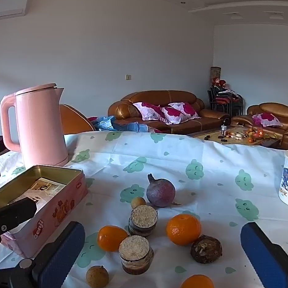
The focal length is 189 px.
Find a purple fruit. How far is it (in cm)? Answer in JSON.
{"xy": [161, 191], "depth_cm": 30.9}
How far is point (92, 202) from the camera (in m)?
0.331
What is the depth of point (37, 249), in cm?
21.2
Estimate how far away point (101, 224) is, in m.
0.278
